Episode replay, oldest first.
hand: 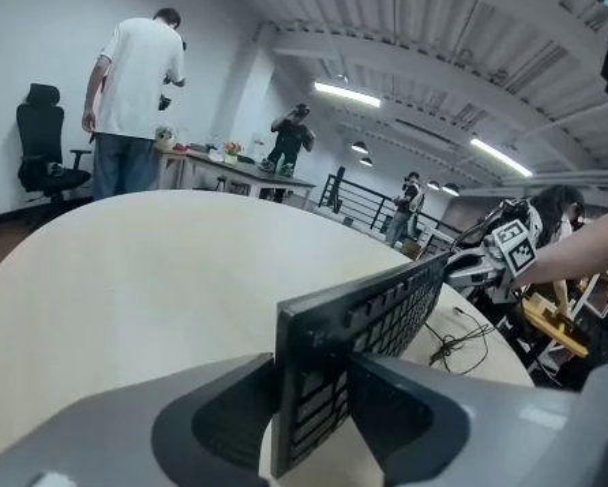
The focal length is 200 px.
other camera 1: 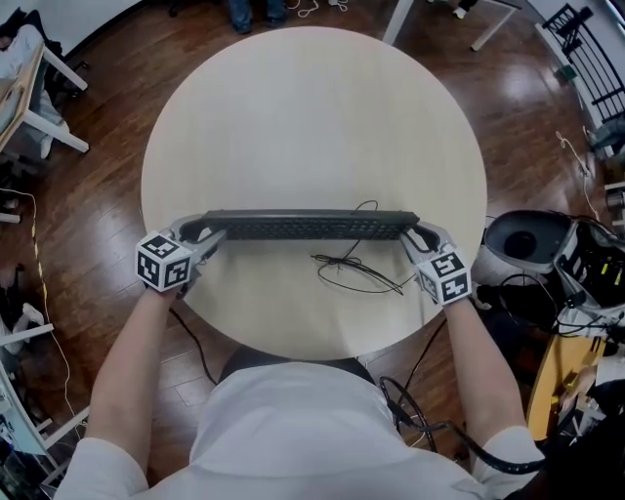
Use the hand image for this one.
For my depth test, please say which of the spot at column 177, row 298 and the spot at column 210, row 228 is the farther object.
The spot at column 210, row 228 is deeper.
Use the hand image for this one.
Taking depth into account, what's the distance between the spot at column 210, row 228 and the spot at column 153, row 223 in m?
Just about 0.113 m.
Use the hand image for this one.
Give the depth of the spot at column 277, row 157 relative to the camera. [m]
About 2.411 m.
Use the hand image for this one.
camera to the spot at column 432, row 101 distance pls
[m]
About 2.697 m.
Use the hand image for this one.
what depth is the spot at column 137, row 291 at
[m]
Close to 0.200 m.
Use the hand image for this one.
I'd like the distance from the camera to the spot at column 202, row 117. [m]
I'd estimate 2.443 m.
